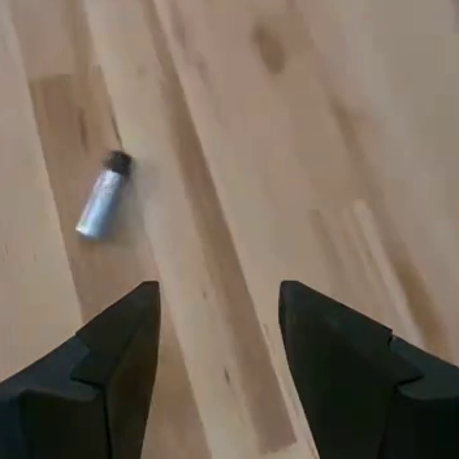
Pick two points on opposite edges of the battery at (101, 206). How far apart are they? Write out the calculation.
True span ≈ 5.2 cm
Opposite edges: (87, 239), (125, 153)
Span in the image = sqrt((125 - 87)^2 + (239 - 153)^2) = 94 px
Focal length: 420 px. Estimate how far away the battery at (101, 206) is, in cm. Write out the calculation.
Distance = focal length * true span / span in the image = 420 * 5.2 / 94 = 23.2 cm
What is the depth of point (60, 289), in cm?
21.6
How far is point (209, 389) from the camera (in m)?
0.21
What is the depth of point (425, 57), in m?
0.29
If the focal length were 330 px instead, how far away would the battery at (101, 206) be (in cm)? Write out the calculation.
Distance = focal length * true span / span in the image = 330 * 5.2 / 94 = 18.3 cm
